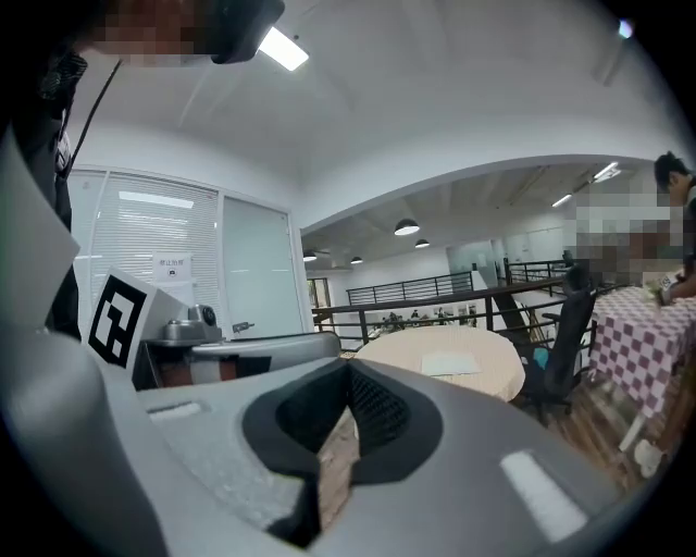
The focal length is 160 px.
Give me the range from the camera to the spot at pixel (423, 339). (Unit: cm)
114.1 centimetres
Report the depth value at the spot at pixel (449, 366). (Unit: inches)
28.2 inches
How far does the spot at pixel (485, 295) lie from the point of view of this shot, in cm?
127.8 centimetres
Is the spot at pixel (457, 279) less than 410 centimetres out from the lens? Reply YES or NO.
NO
